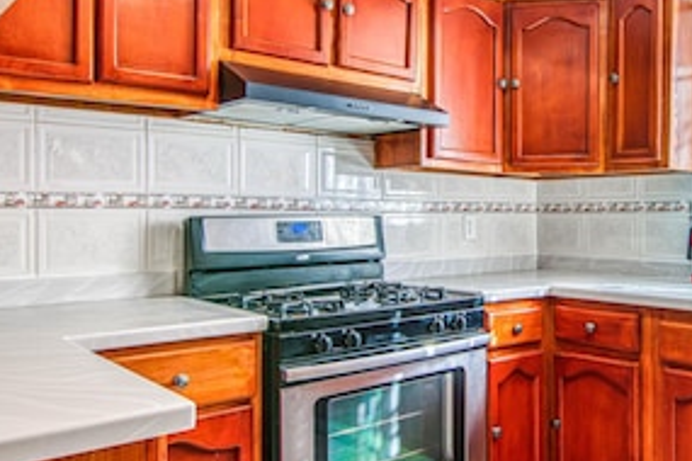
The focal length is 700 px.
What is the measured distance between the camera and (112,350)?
1.78 m

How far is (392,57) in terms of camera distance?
2.61m

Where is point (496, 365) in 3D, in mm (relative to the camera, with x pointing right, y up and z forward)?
(546, -482, 2455)

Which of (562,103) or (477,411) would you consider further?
(562,103)

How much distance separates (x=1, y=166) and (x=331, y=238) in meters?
1.04

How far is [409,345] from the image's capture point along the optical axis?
2.15m

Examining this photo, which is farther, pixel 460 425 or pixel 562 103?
pixel 562 103

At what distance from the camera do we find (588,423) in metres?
2.48

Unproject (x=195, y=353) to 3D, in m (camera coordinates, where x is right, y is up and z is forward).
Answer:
(-0.36, -0.31, 1.89)

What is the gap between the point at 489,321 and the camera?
8.02 ft

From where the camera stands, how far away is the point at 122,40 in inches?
83.8

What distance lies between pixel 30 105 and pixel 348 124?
960mm

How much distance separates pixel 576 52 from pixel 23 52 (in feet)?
6.47

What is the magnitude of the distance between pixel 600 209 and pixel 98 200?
6.74 ft

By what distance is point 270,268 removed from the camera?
2512mm

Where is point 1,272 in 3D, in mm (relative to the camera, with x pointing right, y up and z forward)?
(-934, -118, 2198)

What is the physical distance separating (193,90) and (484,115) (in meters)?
1.22

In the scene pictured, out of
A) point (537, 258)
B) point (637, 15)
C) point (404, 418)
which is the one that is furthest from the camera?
point (537, 258)

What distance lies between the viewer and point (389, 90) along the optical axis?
2614mm

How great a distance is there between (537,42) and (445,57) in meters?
0.45

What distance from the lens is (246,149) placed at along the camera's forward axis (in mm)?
2593

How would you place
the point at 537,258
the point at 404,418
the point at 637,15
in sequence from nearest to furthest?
the point at 404,418 < the point at 637,15 < the point at 537,258

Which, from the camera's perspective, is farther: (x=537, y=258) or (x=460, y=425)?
(x=537, y=258)
